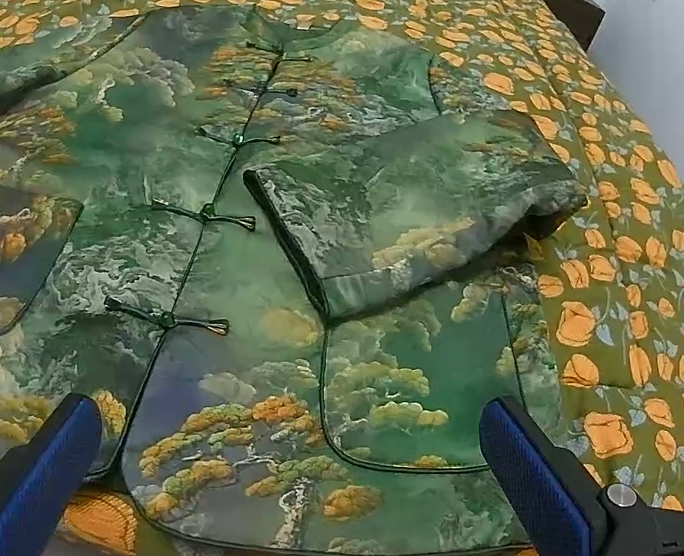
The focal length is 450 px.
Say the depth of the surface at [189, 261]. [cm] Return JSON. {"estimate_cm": 30.3}
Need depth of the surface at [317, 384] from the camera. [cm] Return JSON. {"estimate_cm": 26.5}
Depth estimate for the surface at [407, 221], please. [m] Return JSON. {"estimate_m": 0.330}
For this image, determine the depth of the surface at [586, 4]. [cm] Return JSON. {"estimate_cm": 140.0}
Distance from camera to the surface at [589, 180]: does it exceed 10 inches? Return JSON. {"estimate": true}
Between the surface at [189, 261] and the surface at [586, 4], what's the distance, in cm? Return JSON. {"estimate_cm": 194.2}
